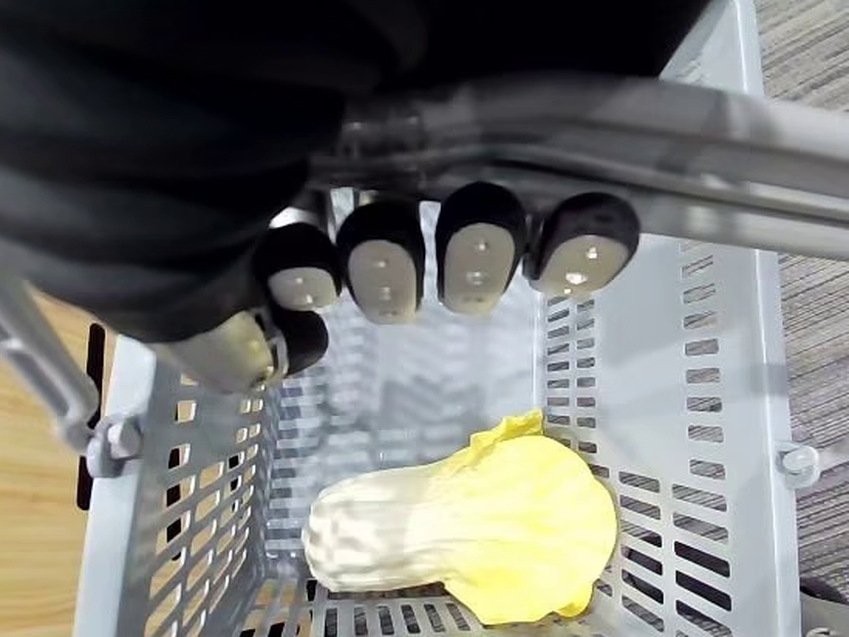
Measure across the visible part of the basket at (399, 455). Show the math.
Actual size ≈ 23.0 cm
Edges: (140, 457), (775, 454)
Size in the image = √((775 - 140)² + (457 - 454)²) = 635 px
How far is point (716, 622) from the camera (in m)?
0.20
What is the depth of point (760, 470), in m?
0.18
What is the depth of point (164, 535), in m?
0.19
